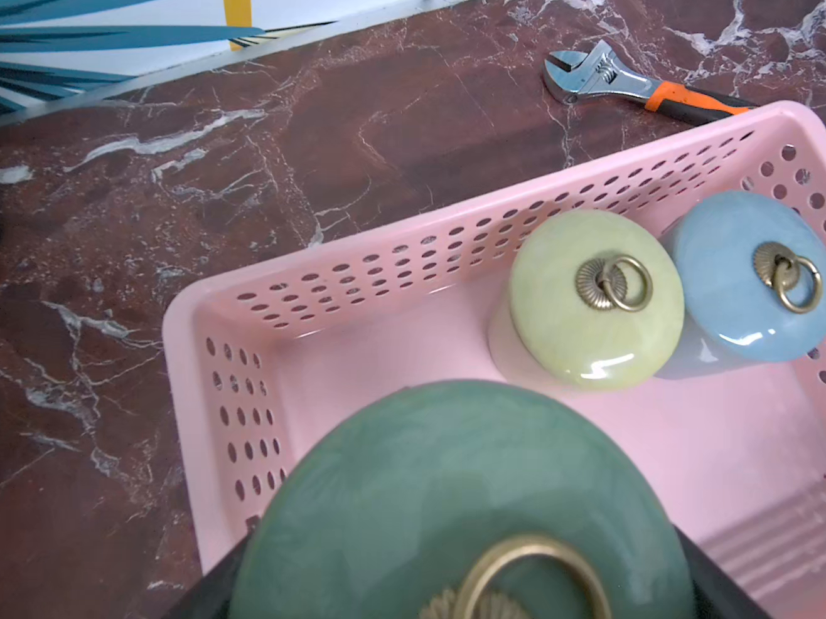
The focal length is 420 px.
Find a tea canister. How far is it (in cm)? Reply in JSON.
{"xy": [752, 260], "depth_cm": 19.0}
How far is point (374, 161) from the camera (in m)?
0.297
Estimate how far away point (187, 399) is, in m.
0.170
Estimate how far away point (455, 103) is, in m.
0.315
